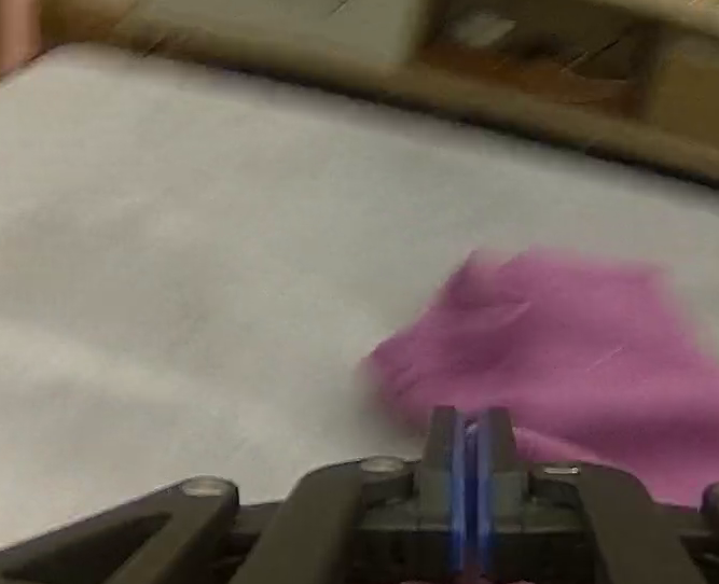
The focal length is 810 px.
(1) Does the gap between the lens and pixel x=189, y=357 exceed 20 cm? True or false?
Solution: true
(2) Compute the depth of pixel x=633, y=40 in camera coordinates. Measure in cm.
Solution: Looks like 159.8 cm.
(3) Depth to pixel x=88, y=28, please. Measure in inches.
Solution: Somewhere near 76.5 in.
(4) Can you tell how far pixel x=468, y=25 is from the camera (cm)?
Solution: 160.5 cm, roughly.
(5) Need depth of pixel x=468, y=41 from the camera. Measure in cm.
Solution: Maybe 162.1 cm.
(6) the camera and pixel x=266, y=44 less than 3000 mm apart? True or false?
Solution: true
